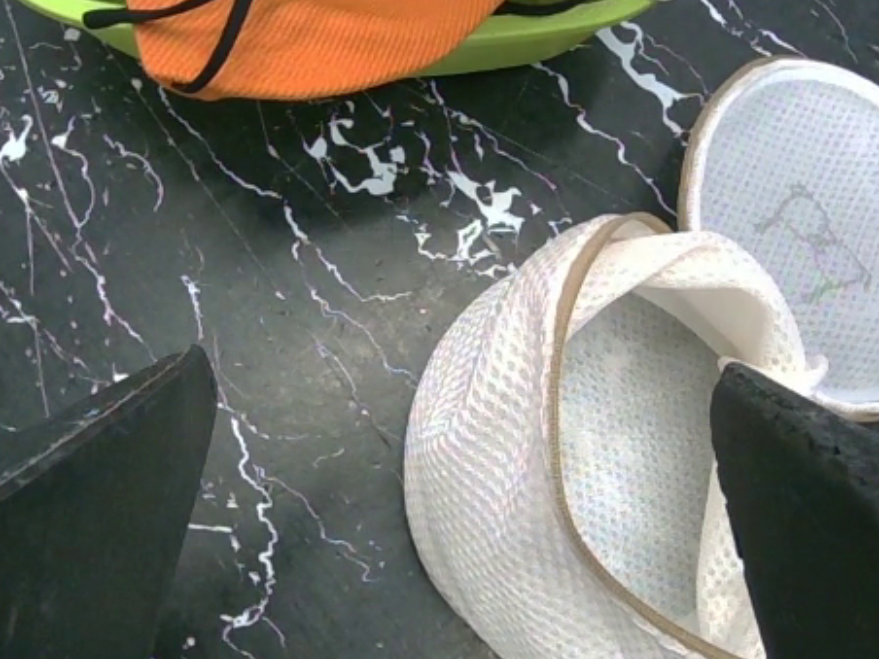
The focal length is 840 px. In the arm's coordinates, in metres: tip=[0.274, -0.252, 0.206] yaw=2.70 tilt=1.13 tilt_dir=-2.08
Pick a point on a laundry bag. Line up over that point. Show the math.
Laundry bag: at (522, 568)
Spot straight below the gripper: (394, 442)
Error right in the picture ~ 0.031 m
Error up in the picture ~ -0.041 m
Picture right, in the arm's axes = (cos(yaw), sin(yaw)) = (cos(2.70), sin(2.70)) = (-0.904, 0.427)
Picture up, in the arm's axes = (-sin(yaw), cos(yaw)) = (-0.427, -0.904)
Move = error right * picture right + error up * picture up = 0.031 * (-0.904, 0.427) + (-0.041) * (-0.427, -0.904) = (-0.011, 0.050) m
Goal = tip + move = (0.274, -0.252) + (-0.011, 0.050) = (0.263, -0.202) m
Length of the move = sqrt((-0.011)**2 + 0.050**2) = 0.051 m
Lined up before moving (within 0.02 m)? 0.051 >= 0.02, so no
